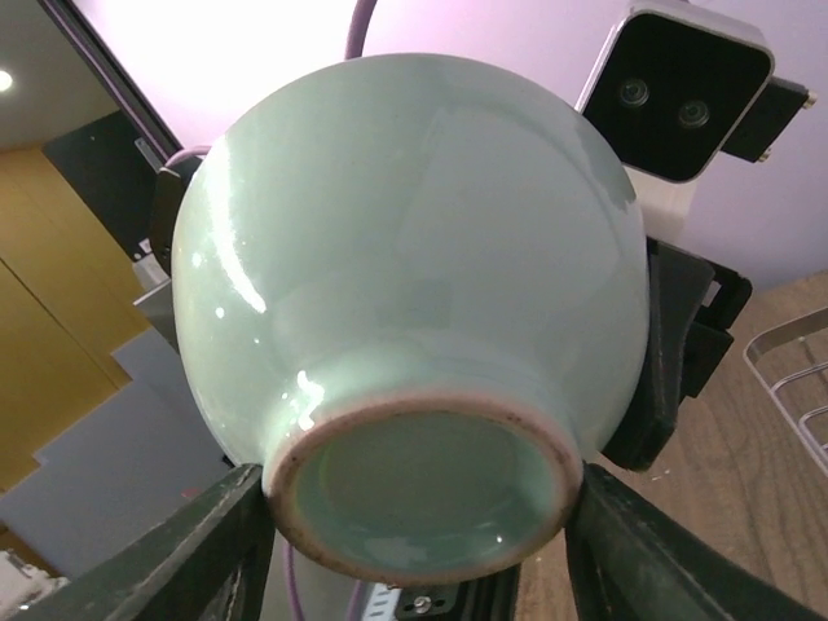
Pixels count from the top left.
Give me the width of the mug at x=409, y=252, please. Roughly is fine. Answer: That'd be about 10 cm.
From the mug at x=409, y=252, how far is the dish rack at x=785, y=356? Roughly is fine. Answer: Roughly 51 cm.
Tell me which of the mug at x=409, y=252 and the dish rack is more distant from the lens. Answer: The more distant is the dish rack.
